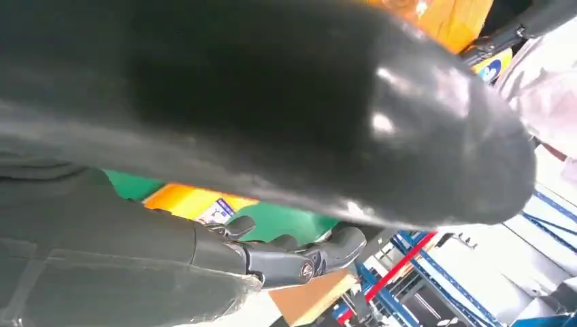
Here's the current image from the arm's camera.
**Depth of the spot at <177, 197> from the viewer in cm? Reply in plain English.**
The spot at <177, 197> lies at roughly 28.2 centimetres from the camera.

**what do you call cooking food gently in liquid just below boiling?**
simmering

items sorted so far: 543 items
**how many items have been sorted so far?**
543 items

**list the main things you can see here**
black robot hand parts, a green surface, orange-yellow packaging, a brown cardboard-looking piece, blue and red metal framing

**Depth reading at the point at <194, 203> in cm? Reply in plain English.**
The point at <194, 203> sits 28.4 centimetres from the camera.

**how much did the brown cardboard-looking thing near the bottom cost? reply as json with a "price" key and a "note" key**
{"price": null, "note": "can't tell the price from a photo"}

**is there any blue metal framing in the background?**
yes, there is

